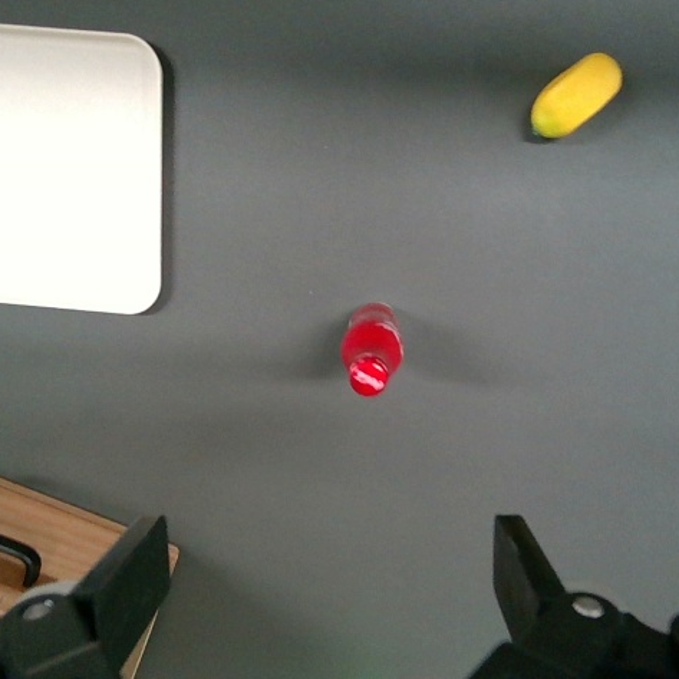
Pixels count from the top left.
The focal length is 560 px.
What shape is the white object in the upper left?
Flat with rounded corners
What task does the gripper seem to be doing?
Probably picking up an object
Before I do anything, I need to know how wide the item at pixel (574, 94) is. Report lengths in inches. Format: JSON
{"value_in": 1.9}
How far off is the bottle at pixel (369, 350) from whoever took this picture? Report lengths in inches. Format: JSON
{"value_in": 16.5}
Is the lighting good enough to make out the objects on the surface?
Yes, the objects are clearly visible, with soft shadows around them.
